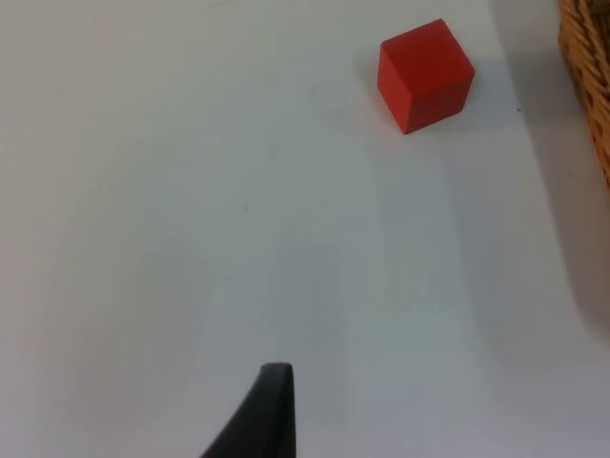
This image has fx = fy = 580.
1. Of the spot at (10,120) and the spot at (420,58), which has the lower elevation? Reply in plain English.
It's the spot at (10,120).
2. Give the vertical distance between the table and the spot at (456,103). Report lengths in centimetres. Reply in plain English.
Its height is 1.7 centimetres.
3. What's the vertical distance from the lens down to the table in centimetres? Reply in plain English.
It's 37.5 centimetres up.
